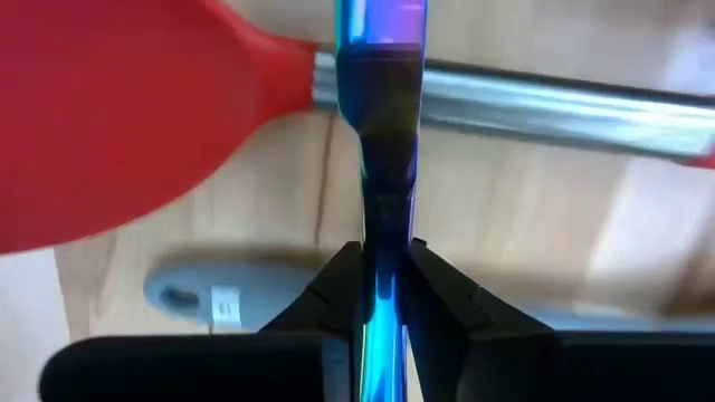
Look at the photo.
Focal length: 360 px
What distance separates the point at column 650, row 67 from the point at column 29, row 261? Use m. 0.192
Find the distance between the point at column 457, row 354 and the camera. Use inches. 2.4
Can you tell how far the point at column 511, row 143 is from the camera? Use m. 0.107
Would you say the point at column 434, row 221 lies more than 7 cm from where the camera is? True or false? True
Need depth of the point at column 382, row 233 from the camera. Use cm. 8.9
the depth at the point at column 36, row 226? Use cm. 8.2
